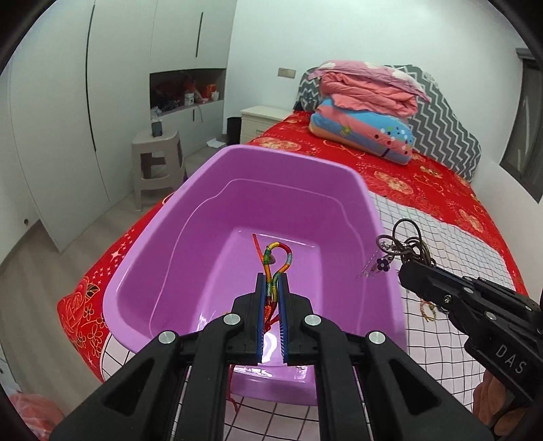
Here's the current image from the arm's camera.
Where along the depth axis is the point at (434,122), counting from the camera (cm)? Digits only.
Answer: 118.0
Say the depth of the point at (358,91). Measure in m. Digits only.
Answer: 0.855
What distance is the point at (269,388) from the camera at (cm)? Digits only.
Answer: 9.8
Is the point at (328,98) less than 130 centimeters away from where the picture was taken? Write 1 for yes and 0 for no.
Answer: 1
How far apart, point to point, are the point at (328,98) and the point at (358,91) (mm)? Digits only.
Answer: 176
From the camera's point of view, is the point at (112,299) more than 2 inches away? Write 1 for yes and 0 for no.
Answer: 1
